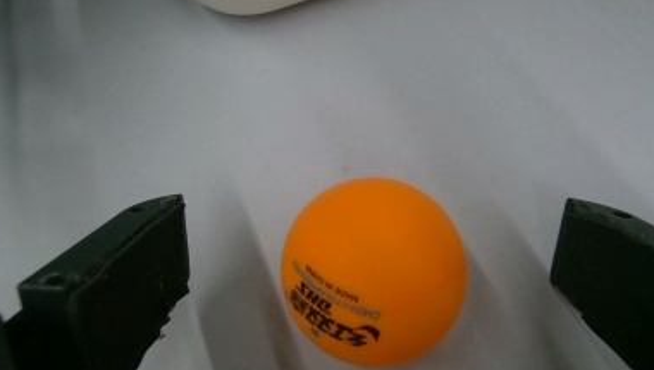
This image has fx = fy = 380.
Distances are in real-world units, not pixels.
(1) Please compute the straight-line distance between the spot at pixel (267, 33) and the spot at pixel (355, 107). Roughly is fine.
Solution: 0.05 m.
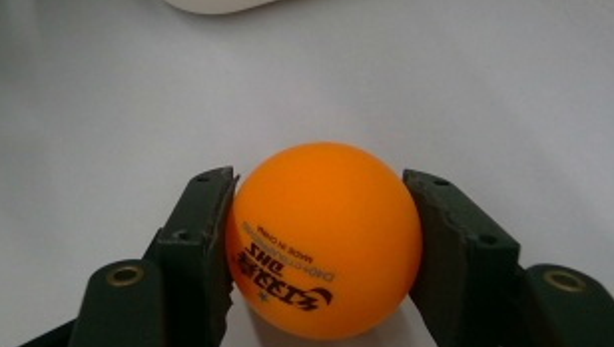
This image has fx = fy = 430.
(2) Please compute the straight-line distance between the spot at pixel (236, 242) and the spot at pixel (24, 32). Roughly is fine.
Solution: 0.15 m.
